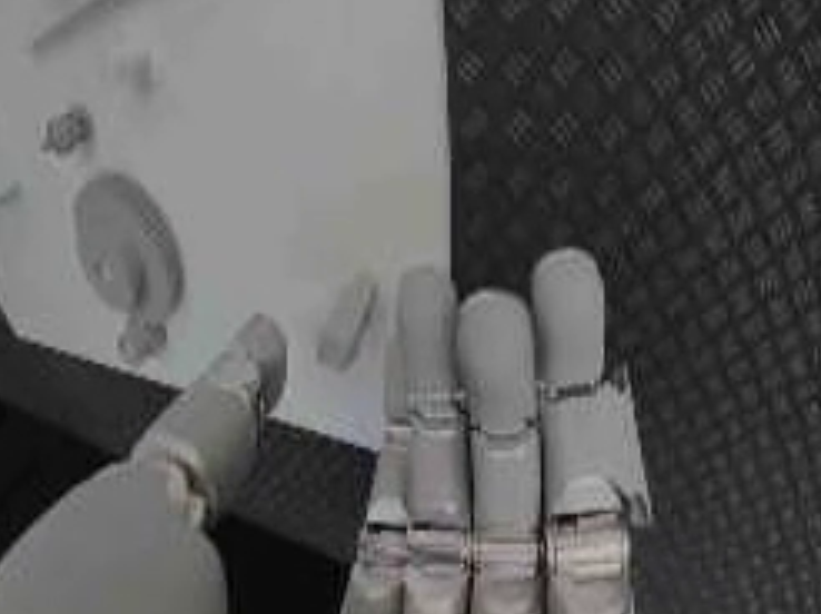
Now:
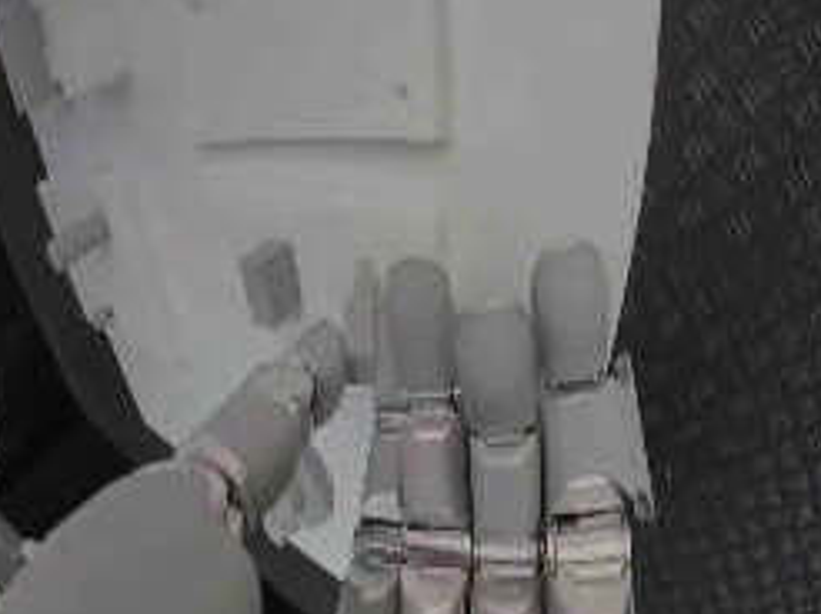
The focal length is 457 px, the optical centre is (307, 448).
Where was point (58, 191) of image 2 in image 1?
out of view
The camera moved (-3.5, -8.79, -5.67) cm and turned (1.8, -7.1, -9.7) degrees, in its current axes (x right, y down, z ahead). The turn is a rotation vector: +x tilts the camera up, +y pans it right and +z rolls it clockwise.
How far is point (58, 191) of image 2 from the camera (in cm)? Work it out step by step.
Same point in image 1: out of view, so can't triangulate
Depth ≈ 27.1 cm
